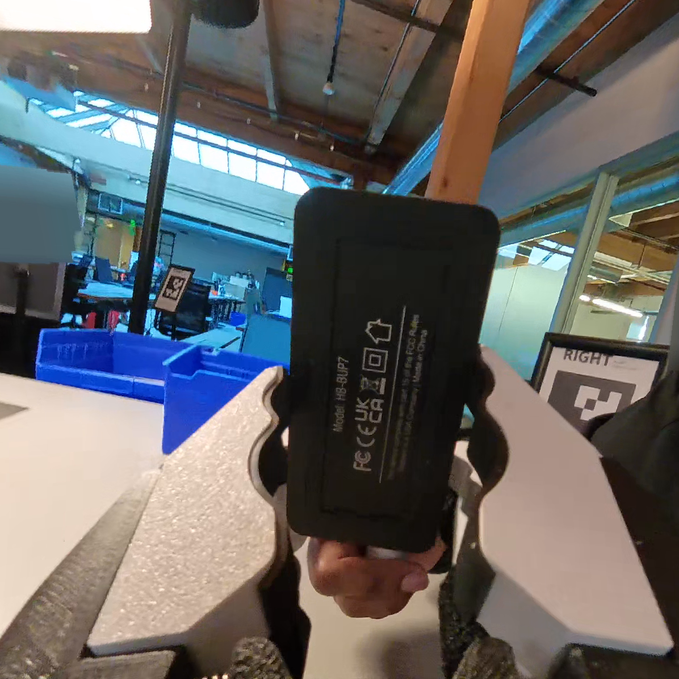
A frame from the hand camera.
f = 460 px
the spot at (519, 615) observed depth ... 2.3 in
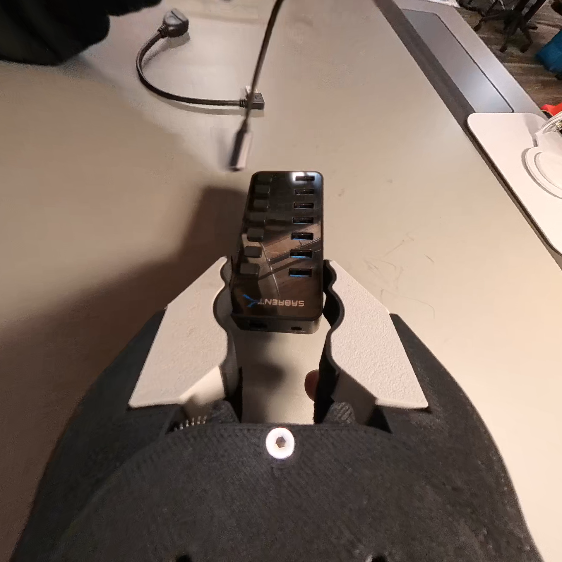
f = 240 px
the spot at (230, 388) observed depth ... 3.1 in
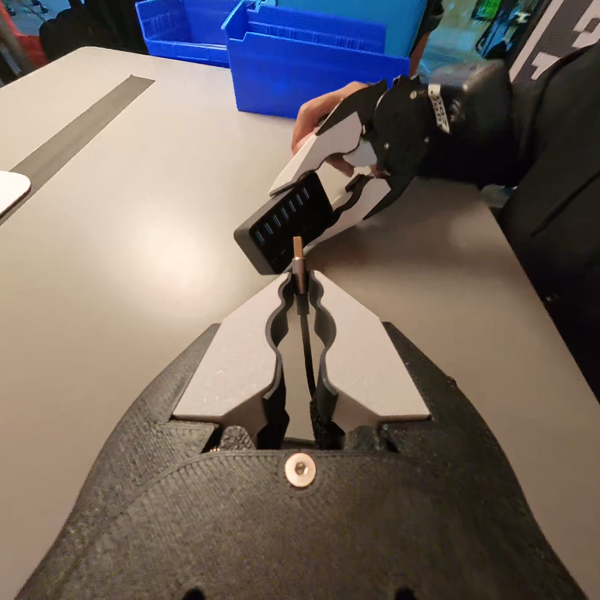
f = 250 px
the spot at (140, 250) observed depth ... 9.9 in
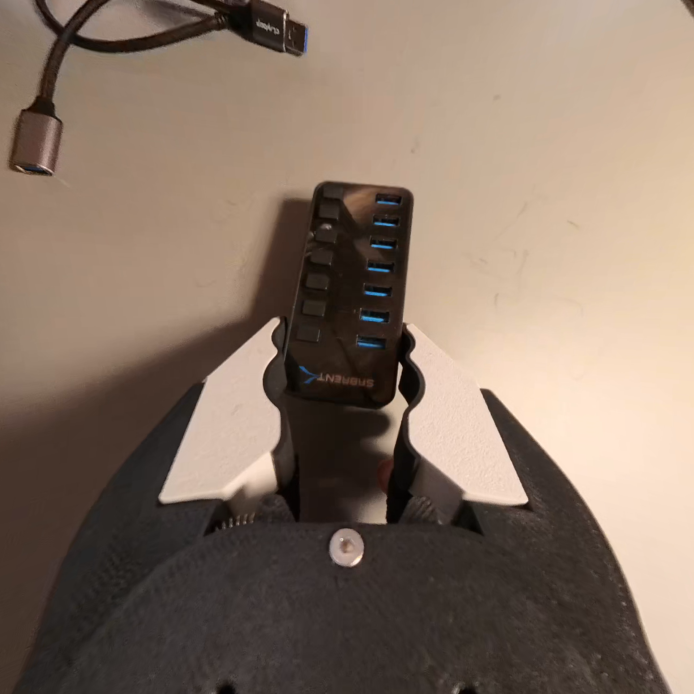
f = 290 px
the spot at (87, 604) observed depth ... 1.8 in
